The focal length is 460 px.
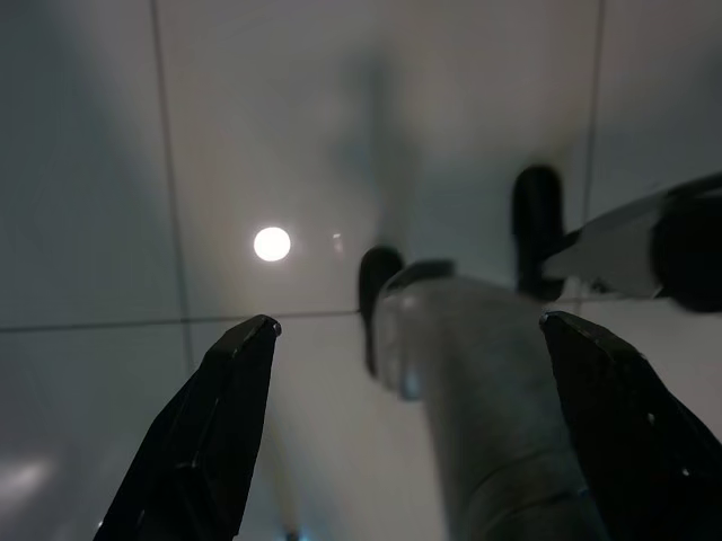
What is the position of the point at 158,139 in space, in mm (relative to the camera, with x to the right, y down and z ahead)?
(-262, -167, 579)

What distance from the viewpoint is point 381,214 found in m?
0.616

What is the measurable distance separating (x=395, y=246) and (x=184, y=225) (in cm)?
28.0

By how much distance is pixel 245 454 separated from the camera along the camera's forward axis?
86mm

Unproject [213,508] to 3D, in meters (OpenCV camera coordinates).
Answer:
(-0.024, 0.037, 0.071)

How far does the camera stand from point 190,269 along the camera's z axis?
60.6cm

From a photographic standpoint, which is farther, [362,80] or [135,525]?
[362,80]

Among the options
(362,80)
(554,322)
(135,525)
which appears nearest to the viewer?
(135,525)

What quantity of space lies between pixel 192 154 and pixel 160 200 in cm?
7.1

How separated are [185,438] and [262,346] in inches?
1.32

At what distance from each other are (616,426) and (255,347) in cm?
7.0

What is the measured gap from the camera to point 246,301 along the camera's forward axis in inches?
24.32

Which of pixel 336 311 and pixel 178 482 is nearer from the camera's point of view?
pixel 178 482

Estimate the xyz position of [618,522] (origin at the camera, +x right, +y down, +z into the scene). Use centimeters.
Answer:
(4.4, 4.3, 7.8)

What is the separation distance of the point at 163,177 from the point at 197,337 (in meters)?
0.215

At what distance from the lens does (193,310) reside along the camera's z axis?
61.2 cm

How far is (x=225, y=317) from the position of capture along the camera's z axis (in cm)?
61.7

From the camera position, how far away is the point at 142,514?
0.198 ft

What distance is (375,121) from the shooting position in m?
0.606

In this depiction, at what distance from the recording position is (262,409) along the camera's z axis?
0.100 meters

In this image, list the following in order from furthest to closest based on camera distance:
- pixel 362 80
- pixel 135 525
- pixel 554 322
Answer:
1. pixel 362 80
2. pixel 554 322
3. pixel 135 525

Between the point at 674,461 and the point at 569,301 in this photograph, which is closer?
the point at 674,461

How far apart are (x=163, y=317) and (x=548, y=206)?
0.536 metres
